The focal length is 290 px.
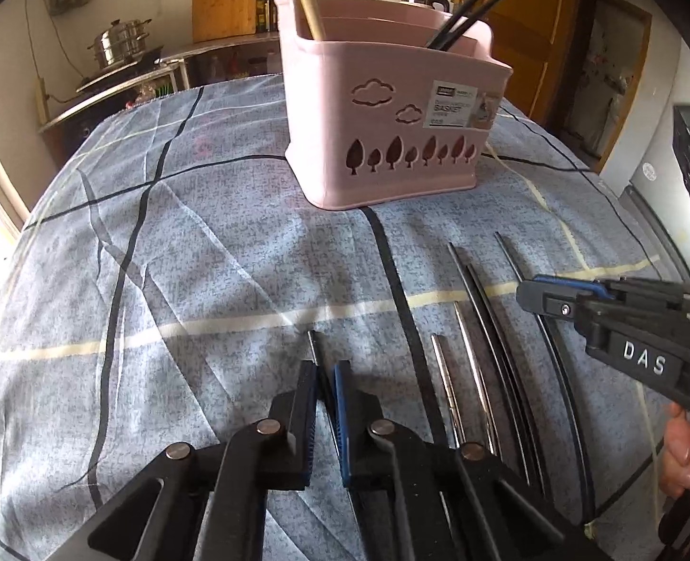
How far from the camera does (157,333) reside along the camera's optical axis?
0.413ft

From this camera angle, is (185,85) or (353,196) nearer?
(353,196)

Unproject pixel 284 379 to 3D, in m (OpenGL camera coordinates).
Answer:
(-0.026, -0.043, -0.120)

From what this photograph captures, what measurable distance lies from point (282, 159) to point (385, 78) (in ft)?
0.390

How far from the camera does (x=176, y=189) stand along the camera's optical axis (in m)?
0.195

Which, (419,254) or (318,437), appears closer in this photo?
(318,437)

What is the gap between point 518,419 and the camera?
0.113m

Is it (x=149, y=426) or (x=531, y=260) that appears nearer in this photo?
(x=149, y=426)

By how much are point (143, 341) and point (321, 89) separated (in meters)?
0.160

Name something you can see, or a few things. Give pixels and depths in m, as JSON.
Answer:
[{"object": "single black chopstick", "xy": [314, 347], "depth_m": 0.130}]

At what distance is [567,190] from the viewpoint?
24.3 cm

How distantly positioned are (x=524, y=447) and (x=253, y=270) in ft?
0.547

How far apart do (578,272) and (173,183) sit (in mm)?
327

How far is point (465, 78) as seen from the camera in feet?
0.455

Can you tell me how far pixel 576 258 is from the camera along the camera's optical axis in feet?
0.592

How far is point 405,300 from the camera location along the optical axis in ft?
0.488

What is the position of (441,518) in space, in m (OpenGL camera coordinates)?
(0.021, -0.050, -0.044)

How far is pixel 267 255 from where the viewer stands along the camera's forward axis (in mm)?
157
